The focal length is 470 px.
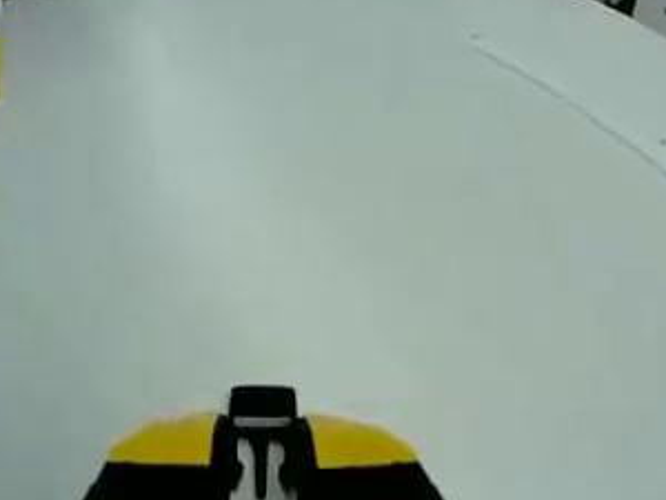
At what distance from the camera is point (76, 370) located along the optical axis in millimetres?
130

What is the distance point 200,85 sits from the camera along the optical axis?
273 millimetres

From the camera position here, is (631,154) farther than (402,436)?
Yes

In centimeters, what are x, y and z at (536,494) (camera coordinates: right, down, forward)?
(6.3, 7.3, 11.8)

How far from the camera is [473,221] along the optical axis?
0.203 meters

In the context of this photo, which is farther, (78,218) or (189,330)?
(78,218)

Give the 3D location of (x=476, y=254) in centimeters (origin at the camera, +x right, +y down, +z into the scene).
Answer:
(5.9, 0.2, 18.8)

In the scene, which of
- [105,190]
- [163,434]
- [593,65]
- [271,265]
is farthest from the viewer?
[593,65]

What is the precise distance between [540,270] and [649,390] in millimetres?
70

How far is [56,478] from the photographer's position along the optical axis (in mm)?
104

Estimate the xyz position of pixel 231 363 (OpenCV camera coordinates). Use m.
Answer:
(-0.031, 0.036, 0.141)

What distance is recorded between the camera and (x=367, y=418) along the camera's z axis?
0.133 metres

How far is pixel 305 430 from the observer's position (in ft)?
0.353

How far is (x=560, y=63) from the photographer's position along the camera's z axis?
1.266 ft

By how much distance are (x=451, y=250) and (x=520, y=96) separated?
18.6cm

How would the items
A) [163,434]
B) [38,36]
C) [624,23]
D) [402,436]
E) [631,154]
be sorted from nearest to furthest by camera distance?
[163,434], [402,436], [631,154], [38,36], [624,23]

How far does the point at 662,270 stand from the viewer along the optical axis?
0.192 metres

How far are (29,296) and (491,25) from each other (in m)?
0.481

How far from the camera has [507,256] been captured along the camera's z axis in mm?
189

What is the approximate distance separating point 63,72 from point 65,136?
0.336 ft

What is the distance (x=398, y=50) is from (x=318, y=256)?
0.788 feet

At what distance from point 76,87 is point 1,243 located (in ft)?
0.493

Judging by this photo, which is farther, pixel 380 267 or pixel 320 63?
pixel 320 63
